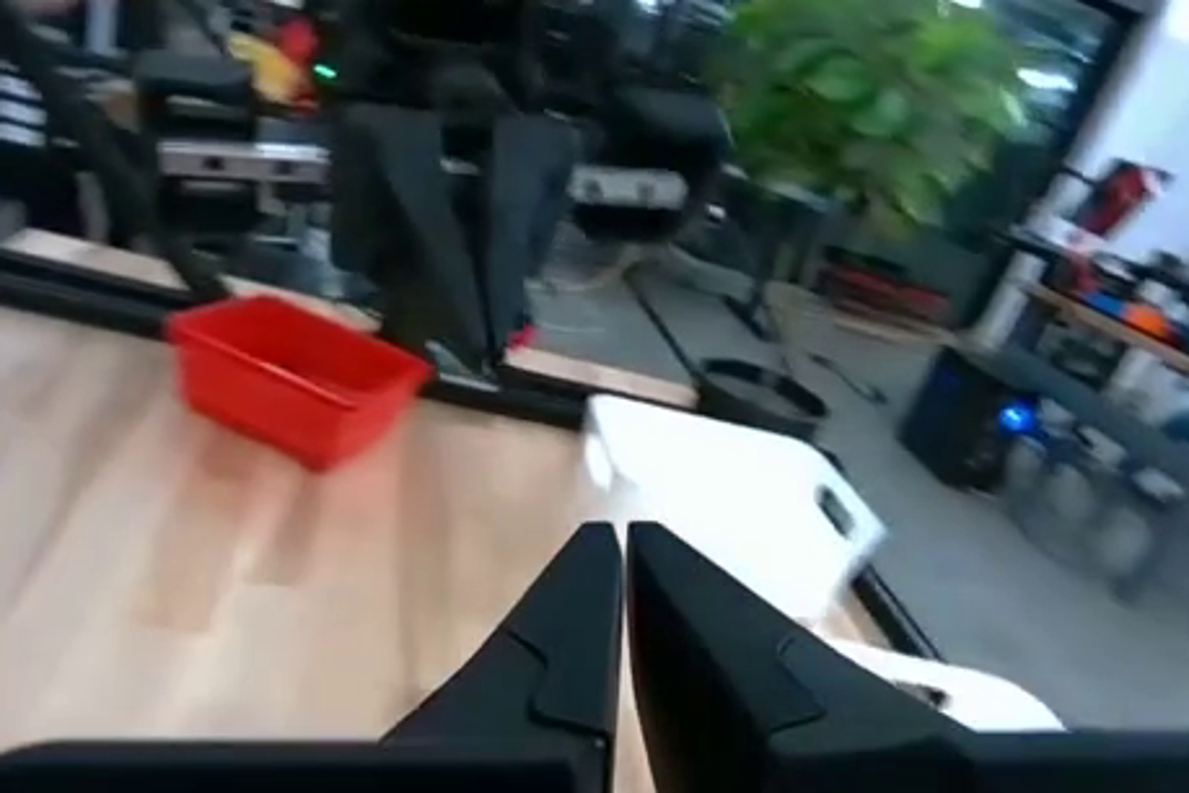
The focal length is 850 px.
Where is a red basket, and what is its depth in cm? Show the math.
Position in the image: (325, 395)
Edge pixels: (174, 318), (390, 426)
Size in the image = √((390 − 174)² + (426 − 318)²) = 241 px
True size ≈ 16.4 cm
Depth = focal length × true size / size in the image = 850 × 16.4 / 241 = 57.8 cm
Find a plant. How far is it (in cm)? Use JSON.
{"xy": [866, 68], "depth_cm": 53.8}
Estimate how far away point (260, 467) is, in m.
0.567
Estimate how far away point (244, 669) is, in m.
0.406
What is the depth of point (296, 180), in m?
0.256
